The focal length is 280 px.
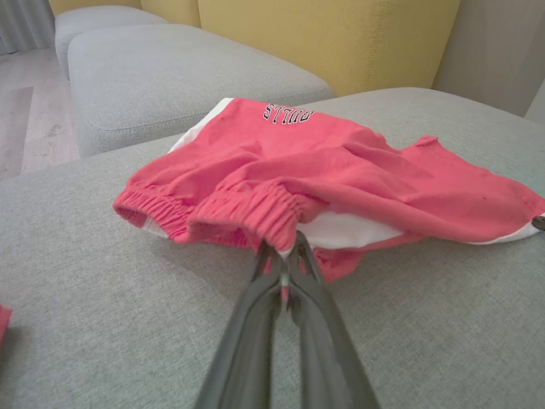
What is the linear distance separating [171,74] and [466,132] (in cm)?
56.7

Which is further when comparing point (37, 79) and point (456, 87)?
point (37, 79)

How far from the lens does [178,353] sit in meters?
0.145

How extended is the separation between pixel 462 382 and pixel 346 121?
223mm

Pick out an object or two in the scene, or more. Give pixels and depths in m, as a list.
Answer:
- yellow backrest (328, 40): 0.705 m

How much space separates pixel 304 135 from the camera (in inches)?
11.12

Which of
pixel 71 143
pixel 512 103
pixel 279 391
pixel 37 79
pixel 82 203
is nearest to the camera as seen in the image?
pixel 279 391

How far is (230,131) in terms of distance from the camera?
0.314m

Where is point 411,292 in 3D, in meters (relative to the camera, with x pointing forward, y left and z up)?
(0.178, -0.092, -0.059)

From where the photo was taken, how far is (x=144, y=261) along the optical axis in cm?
19.0

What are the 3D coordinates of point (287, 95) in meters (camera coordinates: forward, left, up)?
(0.633, -0.034, 0.244)

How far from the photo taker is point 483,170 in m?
0.267

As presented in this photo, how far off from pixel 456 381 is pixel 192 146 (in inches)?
11.03

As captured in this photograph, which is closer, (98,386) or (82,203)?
(98,386)

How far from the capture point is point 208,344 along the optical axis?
0.149 meters

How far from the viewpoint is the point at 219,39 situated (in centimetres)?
96.1

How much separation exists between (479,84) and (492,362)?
0.821 metres

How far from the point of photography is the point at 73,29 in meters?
1.309
